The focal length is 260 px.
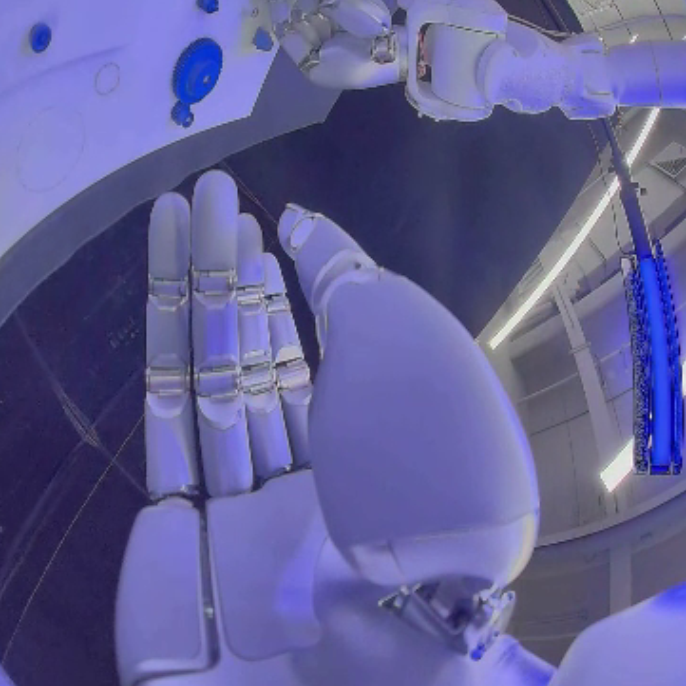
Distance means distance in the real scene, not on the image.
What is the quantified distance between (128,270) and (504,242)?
4.624 feet

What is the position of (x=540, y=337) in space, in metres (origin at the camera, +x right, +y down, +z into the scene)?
(2.156, -0.007, 2.323)

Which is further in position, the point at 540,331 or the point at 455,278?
the point at 540,331

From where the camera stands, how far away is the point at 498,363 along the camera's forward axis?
2.35m

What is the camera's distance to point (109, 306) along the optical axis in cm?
54.1

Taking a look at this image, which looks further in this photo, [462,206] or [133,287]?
[462,206]

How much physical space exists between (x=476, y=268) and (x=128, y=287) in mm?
1317

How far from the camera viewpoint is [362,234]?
41.42 inches

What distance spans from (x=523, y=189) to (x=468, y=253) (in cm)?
33.3

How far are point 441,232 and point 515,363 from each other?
2198 millimetres

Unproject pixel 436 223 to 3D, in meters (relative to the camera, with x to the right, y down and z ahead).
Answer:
(0.388, -0.391, 0.972)

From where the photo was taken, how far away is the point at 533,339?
2.38 meters

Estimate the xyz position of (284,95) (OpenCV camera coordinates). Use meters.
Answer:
(-0.109, -0.366, 0.379)

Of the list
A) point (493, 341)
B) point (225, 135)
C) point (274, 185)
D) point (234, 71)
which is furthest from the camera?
point (493, 341)

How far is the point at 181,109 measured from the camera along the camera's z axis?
19.1 centimetres

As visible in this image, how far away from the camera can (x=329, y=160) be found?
0.89 metres

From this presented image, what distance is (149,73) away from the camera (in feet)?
0.44

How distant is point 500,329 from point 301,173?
6.318ft

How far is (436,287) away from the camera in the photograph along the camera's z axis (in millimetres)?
1119

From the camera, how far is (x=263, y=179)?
38.51 inches

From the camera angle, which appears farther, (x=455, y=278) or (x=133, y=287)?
(x=455, y=278)

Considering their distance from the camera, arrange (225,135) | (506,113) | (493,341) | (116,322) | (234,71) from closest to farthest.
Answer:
(234,71), (225,135), (116,322), (506,113), (493,341)

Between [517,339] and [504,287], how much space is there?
6.337ft
